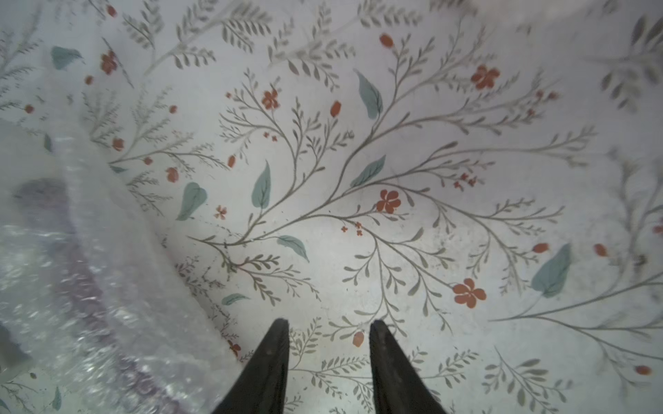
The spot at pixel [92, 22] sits 188 millimeters from the camera.
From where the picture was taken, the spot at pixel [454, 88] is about 146 millimeters away.
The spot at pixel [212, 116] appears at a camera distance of 175 millimeters.
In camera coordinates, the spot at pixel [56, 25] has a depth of 195 millimeters.
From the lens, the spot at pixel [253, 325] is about 181 millimeters away.
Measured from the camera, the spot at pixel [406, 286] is 159 millimeters away.
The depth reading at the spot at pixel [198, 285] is 187 millimeters.
